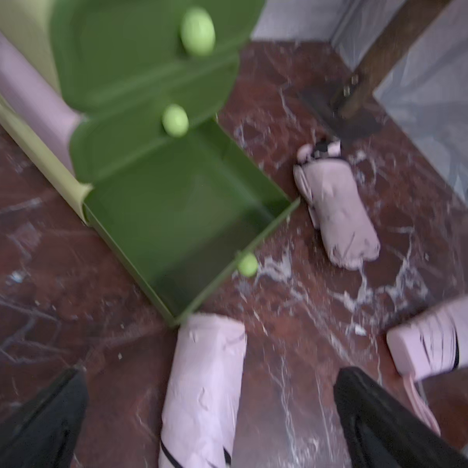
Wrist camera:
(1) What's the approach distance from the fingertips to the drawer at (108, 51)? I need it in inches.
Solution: Approx. 4.5 in.
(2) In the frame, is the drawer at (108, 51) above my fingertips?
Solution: Yes.
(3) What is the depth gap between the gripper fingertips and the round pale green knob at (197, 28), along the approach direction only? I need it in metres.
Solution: Approx. 0.150 m.
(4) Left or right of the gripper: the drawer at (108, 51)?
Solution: Left.
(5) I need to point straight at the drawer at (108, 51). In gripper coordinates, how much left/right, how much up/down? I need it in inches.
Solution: 2.3 in left, 4.2 in up.
